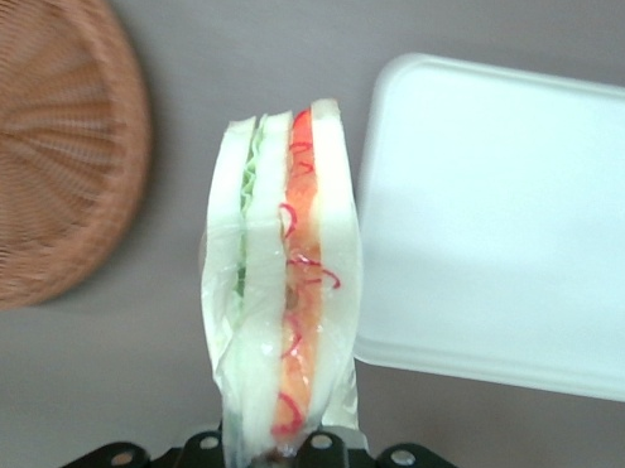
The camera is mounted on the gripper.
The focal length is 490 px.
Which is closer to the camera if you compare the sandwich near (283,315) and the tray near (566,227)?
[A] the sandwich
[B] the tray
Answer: [A]
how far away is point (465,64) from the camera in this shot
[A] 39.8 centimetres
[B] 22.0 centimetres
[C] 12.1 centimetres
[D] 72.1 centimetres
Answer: [A]
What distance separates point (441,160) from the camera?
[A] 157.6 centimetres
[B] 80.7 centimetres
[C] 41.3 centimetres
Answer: [C]
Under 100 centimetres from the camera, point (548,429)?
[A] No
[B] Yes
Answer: [B]
